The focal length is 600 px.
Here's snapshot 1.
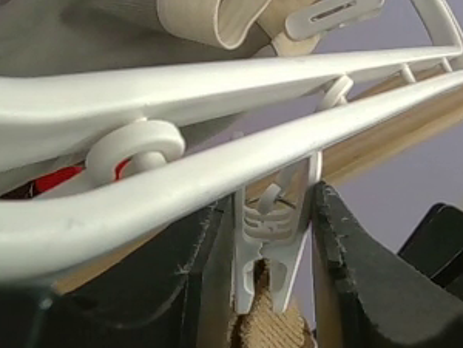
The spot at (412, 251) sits 25 cm from the camera.
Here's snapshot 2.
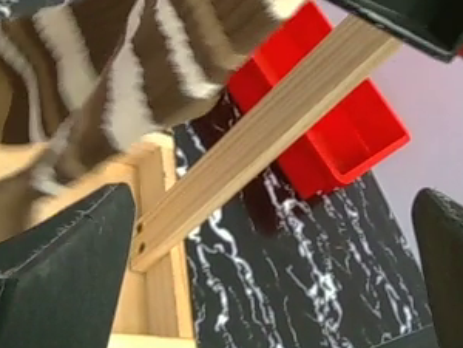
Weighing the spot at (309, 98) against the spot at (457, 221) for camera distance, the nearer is the spot at (457, 221).
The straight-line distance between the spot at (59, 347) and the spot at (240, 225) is 63 cm.
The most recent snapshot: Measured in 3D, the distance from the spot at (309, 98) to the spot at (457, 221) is 33 cm.
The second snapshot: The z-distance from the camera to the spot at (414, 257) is 97 cm.
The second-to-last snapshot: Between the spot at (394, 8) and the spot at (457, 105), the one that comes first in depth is the spot at (457, 105).
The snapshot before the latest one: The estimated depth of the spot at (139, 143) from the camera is 10 cm.
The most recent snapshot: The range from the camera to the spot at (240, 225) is 74 cm.
